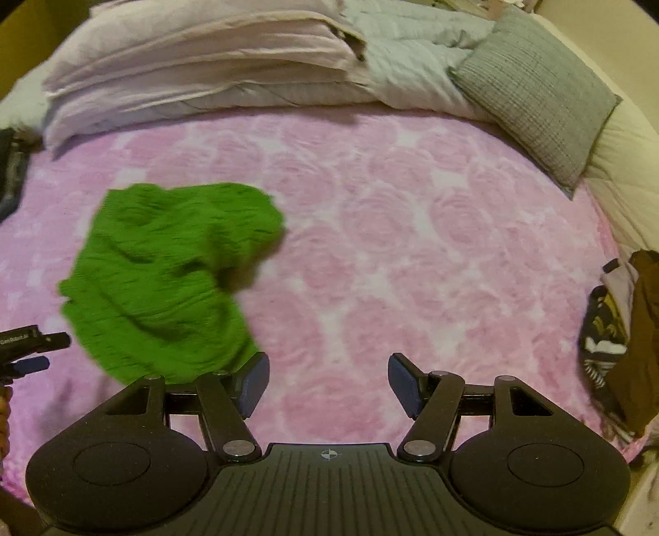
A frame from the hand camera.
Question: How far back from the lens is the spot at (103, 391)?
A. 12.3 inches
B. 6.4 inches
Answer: A

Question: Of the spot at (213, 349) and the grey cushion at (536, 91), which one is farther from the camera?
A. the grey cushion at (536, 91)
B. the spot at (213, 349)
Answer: A

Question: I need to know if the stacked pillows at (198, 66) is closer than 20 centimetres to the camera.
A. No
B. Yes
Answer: A

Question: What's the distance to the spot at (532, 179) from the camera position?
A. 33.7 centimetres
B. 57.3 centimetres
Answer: B

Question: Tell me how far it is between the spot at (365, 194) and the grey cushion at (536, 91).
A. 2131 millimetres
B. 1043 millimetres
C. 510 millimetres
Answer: C

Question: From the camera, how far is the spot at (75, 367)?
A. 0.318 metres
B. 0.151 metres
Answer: A

